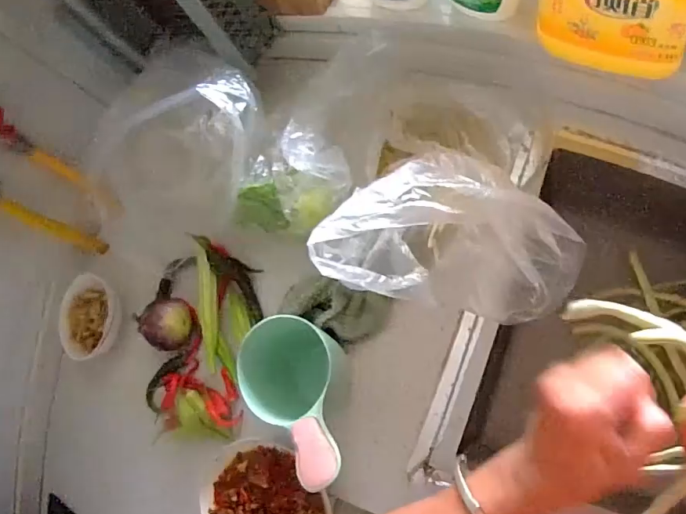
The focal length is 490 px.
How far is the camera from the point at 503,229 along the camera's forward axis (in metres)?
0.37

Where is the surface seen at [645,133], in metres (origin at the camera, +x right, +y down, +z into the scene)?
(0.332, -0.157, 0.465)

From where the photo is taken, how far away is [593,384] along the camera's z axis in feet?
0.71

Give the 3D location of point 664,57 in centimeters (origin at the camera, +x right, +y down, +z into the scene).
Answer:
(27.7, -20.1, 34.8)

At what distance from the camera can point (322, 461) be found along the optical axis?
368 mm

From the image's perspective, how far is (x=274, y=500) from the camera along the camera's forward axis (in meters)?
0.48

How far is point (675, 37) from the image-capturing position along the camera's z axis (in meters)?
0.32

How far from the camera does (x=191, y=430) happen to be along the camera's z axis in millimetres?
554

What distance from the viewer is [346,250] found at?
0.40 metres

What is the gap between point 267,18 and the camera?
1.874ft

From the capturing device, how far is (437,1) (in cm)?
51.0

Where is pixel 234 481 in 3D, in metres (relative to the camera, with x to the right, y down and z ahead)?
(-0.133, 0.250, 0.508)
